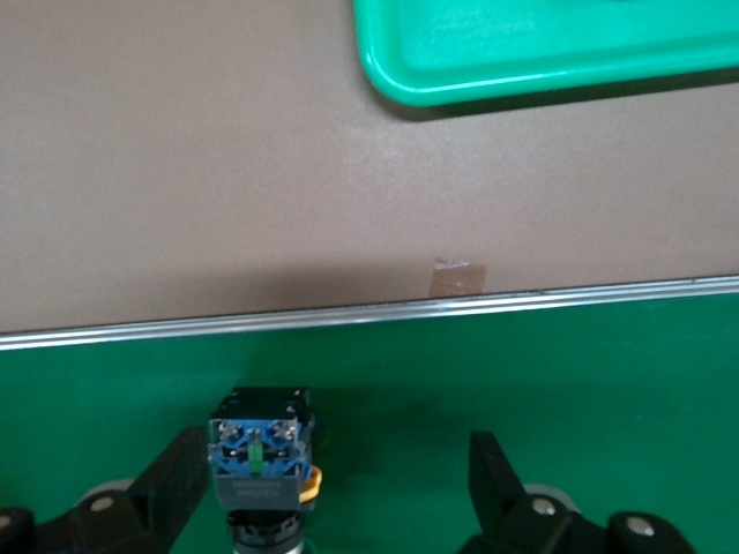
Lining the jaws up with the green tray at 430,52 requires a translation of 42 mm right and 169 mm up.
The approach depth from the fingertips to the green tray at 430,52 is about 87 mm.
